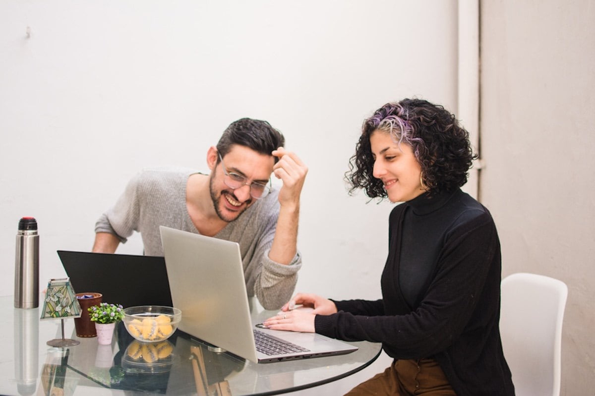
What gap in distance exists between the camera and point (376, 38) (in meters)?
3.29

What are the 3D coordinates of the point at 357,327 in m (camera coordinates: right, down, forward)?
(0.17, 0.36, 1.61)

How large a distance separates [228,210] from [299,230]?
99cm

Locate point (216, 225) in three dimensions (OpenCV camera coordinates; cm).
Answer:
(-33, 11, 241)

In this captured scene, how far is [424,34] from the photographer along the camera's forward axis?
10.9 ft

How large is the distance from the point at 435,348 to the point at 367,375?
70.4 inches

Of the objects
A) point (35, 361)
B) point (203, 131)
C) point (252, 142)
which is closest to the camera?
point (35, 361)

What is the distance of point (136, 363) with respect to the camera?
1.40m

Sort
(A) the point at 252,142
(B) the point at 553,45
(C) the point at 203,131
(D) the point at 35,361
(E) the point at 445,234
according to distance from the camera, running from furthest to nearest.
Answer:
(C) the point at 203,131 → (B) the point at 553,45 → (A) the point at 252,142 → (E) the point at 445,234 → (D) the point at 35,361

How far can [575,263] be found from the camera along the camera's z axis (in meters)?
2.42

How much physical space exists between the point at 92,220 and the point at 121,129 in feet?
1.56

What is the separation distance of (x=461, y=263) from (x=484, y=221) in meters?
0.14

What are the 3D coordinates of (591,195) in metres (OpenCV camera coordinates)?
(1.17, -0.01, 2.34)

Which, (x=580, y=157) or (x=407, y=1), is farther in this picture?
(x=407, y=1)

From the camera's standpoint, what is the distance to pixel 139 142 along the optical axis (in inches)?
117

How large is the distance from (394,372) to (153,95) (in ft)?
6.12

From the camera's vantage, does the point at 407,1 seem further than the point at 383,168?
Yes

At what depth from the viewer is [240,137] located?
2205mm

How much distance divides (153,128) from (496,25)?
1.87 meters

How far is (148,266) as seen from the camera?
1.75 metres

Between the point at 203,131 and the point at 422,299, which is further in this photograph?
the point at 203,131

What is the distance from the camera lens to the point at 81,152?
9.44ft

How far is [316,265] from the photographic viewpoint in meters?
3.27
